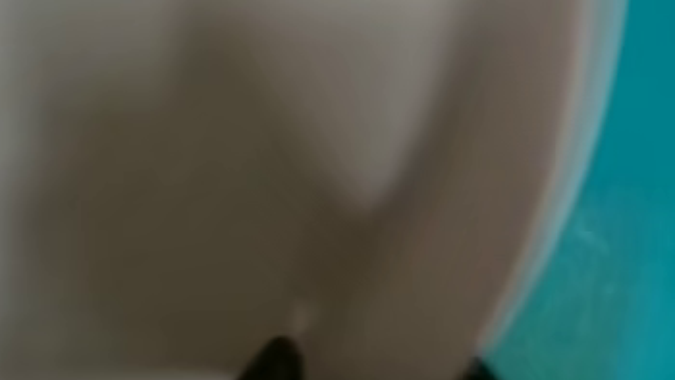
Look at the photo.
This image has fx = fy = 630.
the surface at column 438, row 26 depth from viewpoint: 85 mm
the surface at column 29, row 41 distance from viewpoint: 85 mm
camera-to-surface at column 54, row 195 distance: 92 mm
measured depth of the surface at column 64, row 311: 99 mm
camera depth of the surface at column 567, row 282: 104 mm
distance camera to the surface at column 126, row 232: 95 mm
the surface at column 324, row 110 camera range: 88 mm
